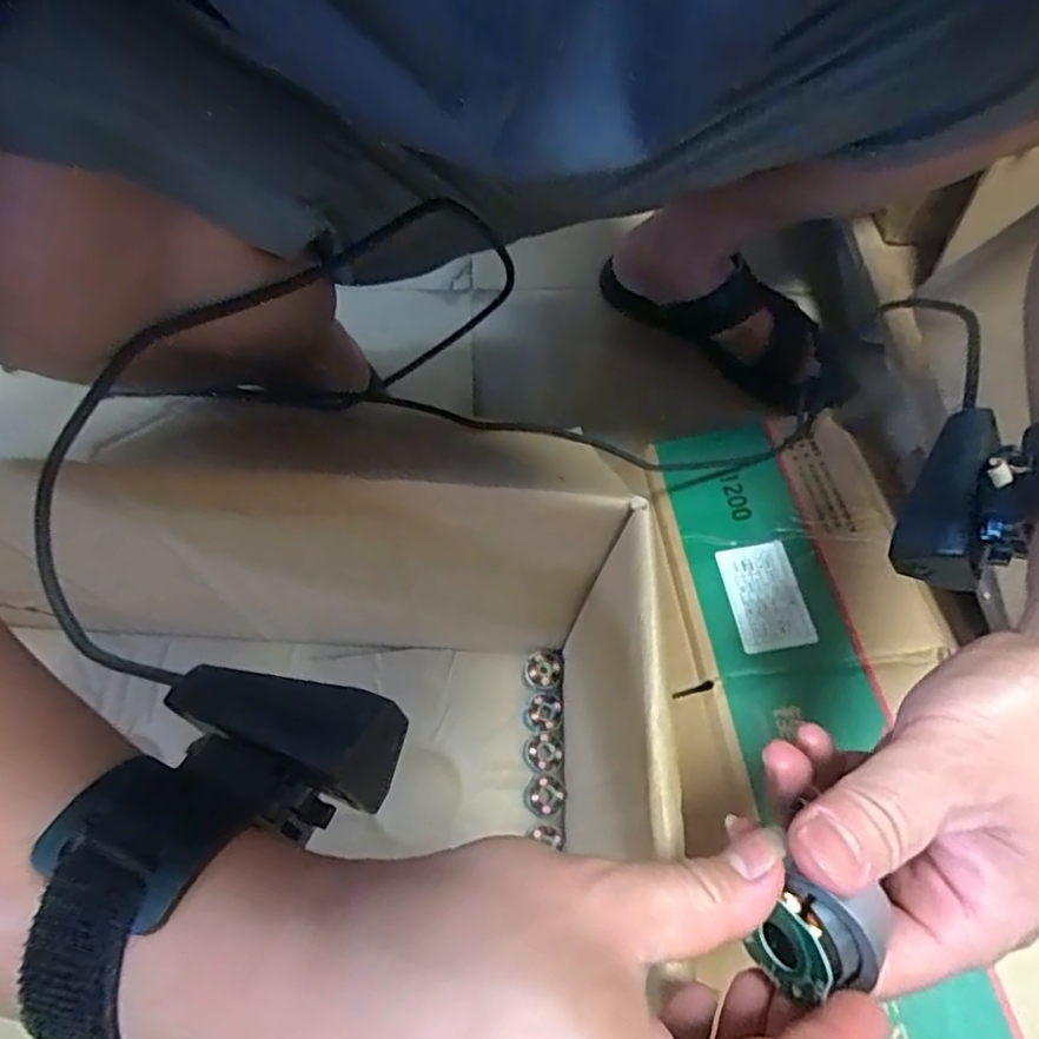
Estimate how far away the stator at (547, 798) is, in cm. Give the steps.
Edges: (523, 796), (565, 796)
Actual size ~ 3.1 cm
Size in pixels = 565 - 523 = 42 px
Focal length ~ 670 px
Depth = focal length * actual size / size in pixels = 670 * 3.1 / 42 = 49.5 cm
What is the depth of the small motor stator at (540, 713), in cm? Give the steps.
Edges: (522, 713), (563, 713)
Actual size ~ 3.2 cm
Size in pixels = 563 - 522 = 41 px
Depth = focal length * actual size / size in pixels = 670 * 3.2 / 41 = 52.3 cm
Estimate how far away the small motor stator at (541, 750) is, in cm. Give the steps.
Edges: (544, 732), (544, 774)
Actual size ~ 3.2 cm
Size in pixels = 774 - 732 = 42 px
Depth = focal length * actual size / size in pixels = 670 * 3.2 / 42 = 51.0 cm
